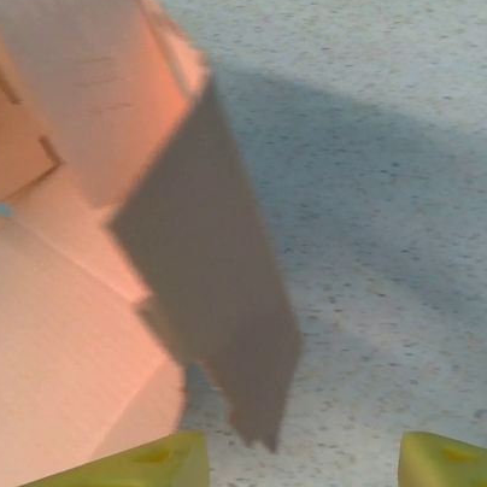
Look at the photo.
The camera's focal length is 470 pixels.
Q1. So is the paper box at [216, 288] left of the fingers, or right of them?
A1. I'd say left.

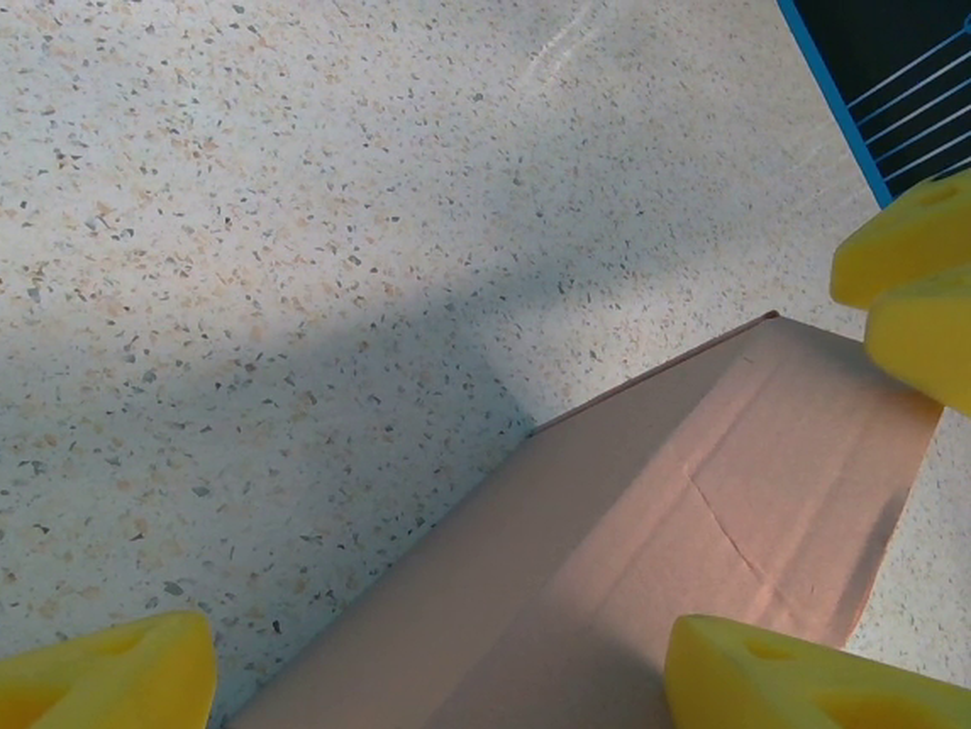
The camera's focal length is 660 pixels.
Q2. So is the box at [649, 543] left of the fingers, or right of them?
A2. I'd say right.

